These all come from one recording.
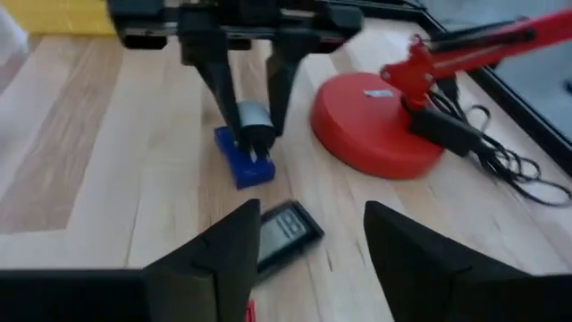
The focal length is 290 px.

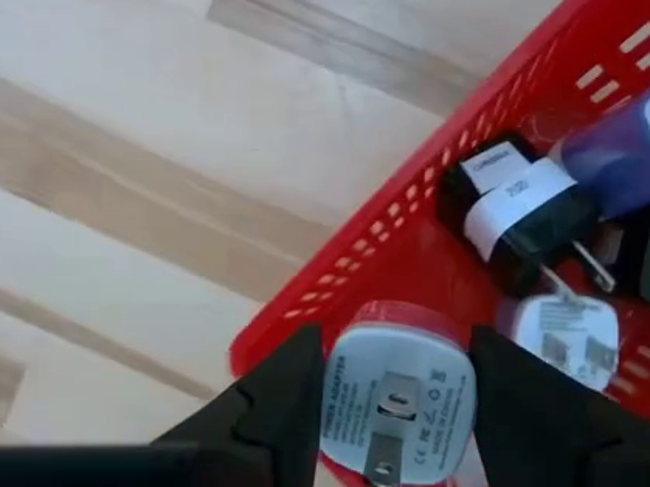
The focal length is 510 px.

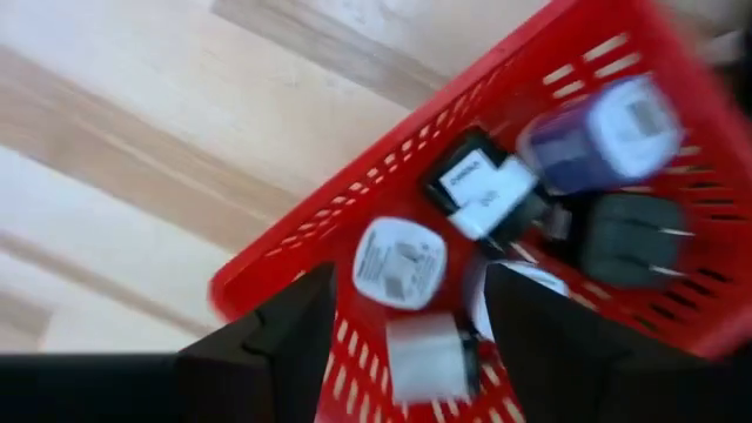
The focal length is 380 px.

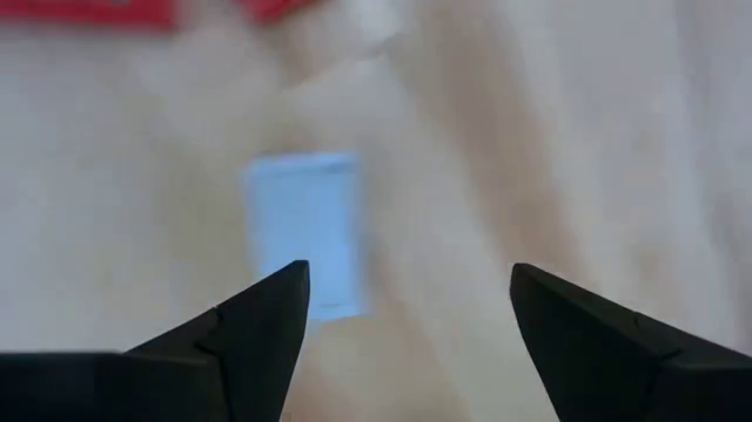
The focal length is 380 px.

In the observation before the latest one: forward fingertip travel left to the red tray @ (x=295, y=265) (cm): 4
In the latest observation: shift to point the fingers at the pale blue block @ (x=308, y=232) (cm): left by 3 / up by 0
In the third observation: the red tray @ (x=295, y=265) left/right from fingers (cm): left by 4
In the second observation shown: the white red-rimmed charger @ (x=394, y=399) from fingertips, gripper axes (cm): left by 0 / down by 0 / back by 2
